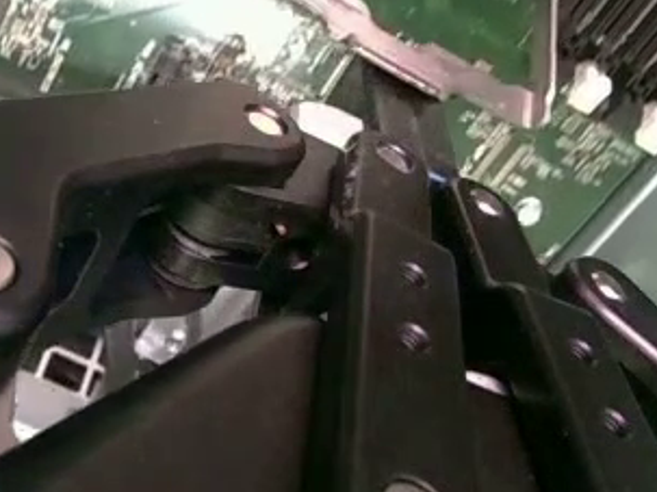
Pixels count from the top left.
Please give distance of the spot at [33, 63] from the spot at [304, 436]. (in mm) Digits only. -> 166
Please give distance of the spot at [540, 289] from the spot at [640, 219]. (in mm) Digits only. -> 120
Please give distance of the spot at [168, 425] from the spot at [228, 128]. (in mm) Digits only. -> 47
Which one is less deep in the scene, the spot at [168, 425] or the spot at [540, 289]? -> spot at [168, 425]
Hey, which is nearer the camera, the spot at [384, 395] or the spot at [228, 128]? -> spot at [384, 395]
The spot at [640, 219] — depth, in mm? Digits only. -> 223
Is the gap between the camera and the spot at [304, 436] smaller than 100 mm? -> yes
